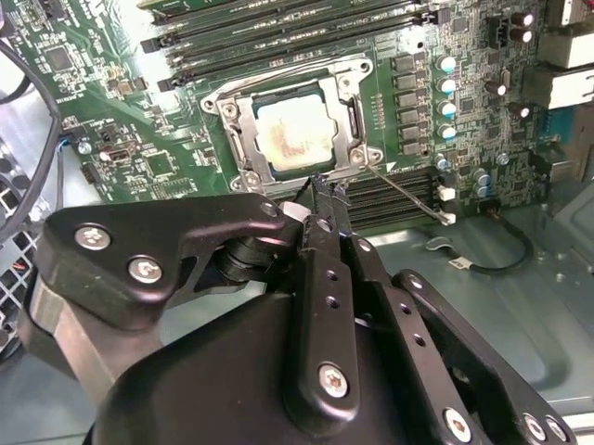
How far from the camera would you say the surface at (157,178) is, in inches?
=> 9.7
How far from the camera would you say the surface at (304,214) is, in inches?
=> 5.2
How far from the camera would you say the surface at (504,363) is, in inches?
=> 3.7
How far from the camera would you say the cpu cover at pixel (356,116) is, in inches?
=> 8.7
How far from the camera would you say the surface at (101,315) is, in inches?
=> 2.6
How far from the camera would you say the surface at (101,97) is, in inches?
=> 8.6
